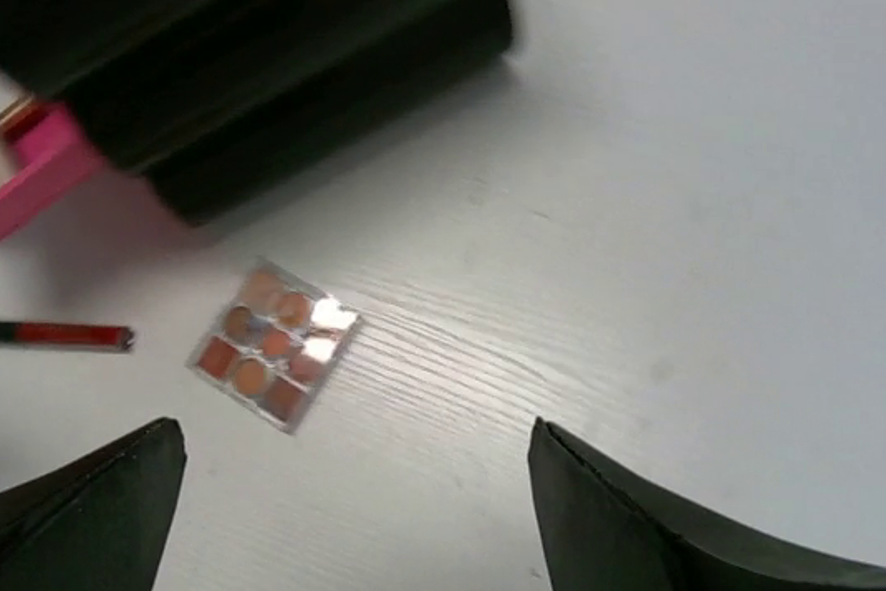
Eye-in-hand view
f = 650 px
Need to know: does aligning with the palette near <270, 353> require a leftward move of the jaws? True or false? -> true
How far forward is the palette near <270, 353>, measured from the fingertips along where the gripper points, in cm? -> 13.6
